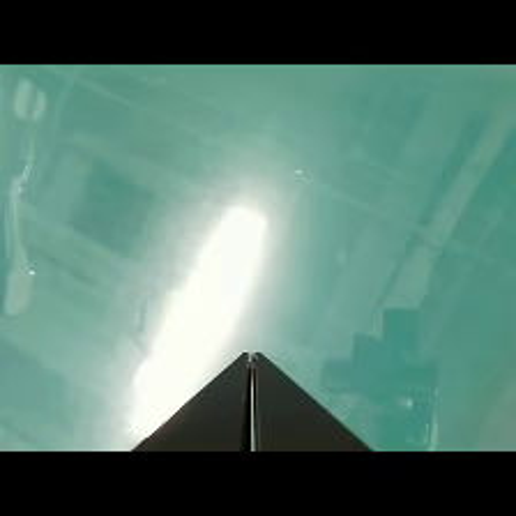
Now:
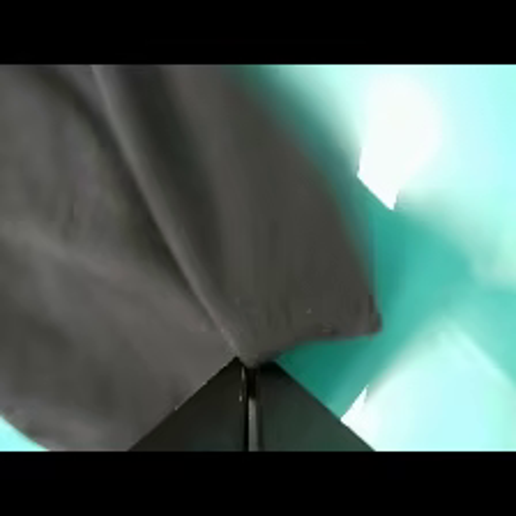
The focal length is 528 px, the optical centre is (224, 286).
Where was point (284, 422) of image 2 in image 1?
on the gripper
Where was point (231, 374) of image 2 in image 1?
on the gripper
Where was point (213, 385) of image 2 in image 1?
on the gripper
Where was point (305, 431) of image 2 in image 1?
on the gripper
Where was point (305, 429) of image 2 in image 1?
on the gripper
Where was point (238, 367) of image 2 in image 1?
on the gripper
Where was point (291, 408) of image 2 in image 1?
on the gripper
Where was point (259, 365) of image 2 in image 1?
on the gripper
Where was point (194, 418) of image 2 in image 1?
on the gripper
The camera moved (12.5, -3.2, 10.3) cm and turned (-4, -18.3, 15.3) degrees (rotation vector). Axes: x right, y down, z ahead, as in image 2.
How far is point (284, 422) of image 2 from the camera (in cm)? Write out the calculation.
In image 1: it moves with the camera, so can't triangulate
Depth by eye ≈ 11.7 cm
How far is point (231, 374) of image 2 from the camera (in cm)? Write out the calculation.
In image 1: it moves with the camera, so can't triangulate
Depth by eye ≈ 14.6 cm
